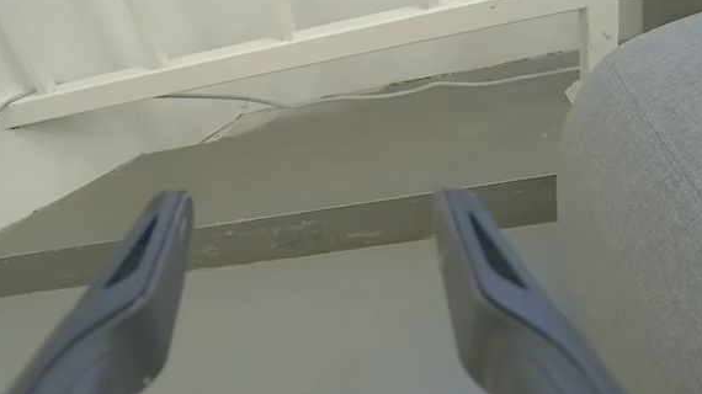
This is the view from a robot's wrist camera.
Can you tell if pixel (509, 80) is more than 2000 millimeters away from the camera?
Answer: No
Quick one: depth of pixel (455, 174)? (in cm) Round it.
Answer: The depth is 77 centimeters.
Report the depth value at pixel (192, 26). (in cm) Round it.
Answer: It's about 98 centimeters away.
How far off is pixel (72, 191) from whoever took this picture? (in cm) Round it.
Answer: 96 centimeters from the camera.
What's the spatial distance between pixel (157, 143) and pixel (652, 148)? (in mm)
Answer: My estimate is 839 millimeters.
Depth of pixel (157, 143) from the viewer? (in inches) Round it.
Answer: Around 40 inches.
